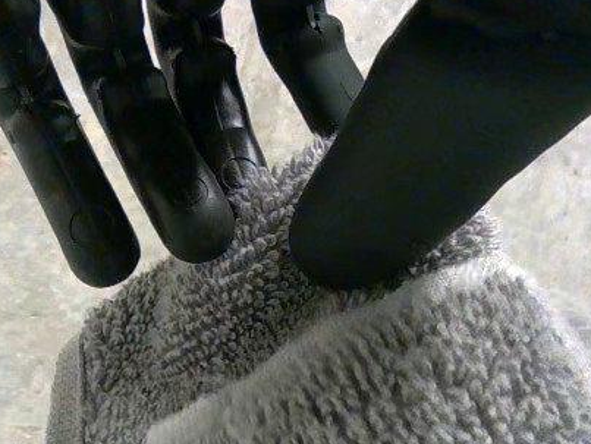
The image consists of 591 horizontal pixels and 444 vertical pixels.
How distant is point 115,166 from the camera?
61.7 centimetres

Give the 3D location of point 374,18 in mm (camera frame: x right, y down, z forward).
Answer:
(100, -258, 757)

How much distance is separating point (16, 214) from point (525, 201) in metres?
0.658

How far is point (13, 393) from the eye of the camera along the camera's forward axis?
22.24 inches

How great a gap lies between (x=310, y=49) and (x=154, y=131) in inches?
1.92

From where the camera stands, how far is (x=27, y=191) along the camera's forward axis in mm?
583

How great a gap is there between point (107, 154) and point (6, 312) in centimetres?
19.5

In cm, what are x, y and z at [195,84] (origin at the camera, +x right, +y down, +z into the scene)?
(-2.5, -3.4, 14.3)

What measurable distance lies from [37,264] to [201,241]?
20.72 inches

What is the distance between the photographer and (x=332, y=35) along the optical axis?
6.04 inches

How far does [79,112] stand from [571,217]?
687 mm

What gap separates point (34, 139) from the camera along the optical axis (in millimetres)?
123

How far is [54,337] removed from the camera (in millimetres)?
583

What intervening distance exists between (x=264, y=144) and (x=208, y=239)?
1.881 ft

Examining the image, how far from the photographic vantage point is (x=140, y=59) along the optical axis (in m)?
0.135

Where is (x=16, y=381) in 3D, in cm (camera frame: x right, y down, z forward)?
(-28.7, 16.4, 56.7)

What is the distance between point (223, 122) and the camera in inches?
5.56

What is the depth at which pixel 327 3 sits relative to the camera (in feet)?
2.414
